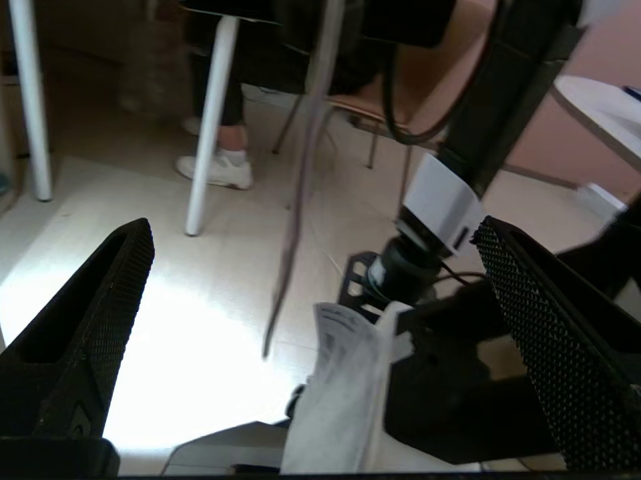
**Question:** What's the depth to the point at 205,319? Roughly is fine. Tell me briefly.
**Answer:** In camera coordinates, the point at 205,319 has a depth of 1.2 m.

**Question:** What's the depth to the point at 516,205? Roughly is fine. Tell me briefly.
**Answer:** In camera coordinates, the point at 516,205 has a depth of 2.3 m.

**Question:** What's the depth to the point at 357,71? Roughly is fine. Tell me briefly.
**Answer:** In camera coordinates, the point at 357,71 has a depth of 1.4 m.

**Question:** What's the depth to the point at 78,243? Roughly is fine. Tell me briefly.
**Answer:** In camera coordinates, the point at 78,243 has a depth of 1.2 m.

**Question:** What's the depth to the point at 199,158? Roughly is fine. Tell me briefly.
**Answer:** In camera coordinates, the point at 199,158 has a depth of 1.2 m.

